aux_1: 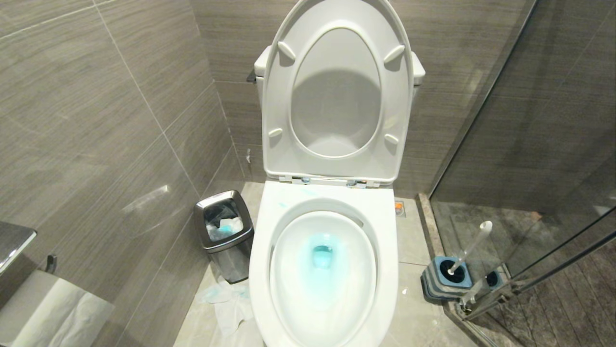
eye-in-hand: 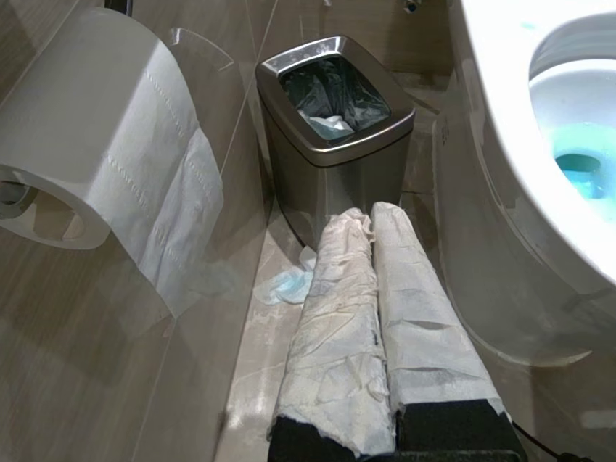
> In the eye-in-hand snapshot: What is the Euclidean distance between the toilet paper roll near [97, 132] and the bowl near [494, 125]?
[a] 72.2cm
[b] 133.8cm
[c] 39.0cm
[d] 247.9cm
[c] 39.0cm
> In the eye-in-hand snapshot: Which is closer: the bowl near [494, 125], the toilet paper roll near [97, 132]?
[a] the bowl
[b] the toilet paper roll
[b] the toilet paper roll
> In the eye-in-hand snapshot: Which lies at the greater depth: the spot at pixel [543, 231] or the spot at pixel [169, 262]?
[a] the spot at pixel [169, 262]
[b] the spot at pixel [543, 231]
[b] the spot at pixel [543, 231]
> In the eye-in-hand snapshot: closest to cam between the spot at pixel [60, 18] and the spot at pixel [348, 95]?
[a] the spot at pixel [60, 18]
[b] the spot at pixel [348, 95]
[a] the spot at pixel [60, 18]
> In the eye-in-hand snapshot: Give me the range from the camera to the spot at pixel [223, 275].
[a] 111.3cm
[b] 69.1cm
[b] 69.1cm
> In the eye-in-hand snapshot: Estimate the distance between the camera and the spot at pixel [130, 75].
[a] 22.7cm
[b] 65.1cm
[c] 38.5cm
[a] 22.7cm
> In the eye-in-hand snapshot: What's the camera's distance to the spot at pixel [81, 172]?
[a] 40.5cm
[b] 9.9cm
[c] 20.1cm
[c] 20.1cm
